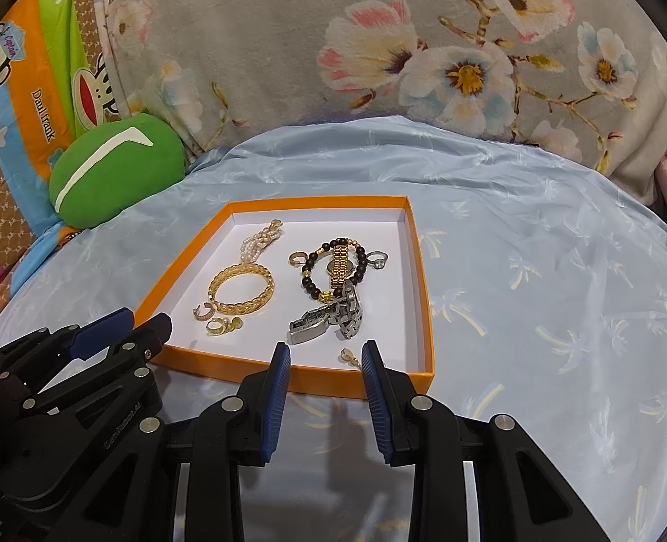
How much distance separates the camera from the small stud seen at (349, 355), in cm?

17.0 cm.

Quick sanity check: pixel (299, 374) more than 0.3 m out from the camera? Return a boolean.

False

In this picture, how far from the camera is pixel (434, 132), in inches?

15.3 in.

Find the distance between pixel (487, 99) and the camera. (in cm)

37.4 cm.

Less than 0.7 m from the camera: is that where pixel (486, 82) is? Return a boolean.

True

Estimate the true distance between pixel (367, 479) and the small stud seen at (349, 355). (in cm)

7.9 cm.

